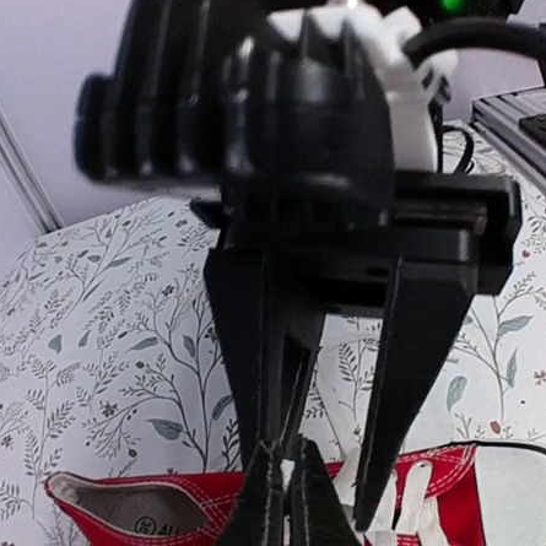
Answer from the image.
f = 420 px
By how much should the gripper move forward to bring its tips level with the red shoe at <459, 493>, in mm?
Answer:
25
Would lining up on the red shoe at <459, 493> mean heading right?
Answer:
Yes.
